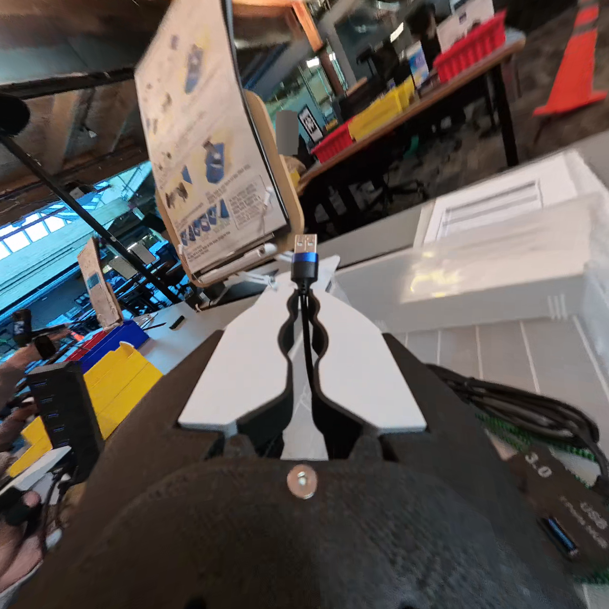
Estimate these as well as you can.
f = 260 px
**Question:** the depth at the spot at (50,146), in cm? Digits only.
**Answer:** 451.9

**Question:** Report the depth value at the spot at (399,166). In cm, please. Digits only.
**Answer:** 333.9

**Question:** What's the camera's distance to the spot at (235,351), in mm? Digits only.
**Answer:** 87

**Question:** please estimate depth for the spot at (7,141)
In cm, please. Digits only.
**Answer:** 135.4

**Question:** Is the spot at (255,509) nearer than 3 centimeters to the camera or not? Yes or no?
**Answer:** no

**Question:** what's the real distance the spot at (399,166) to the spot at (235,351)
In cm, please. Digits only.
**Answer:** 393.6

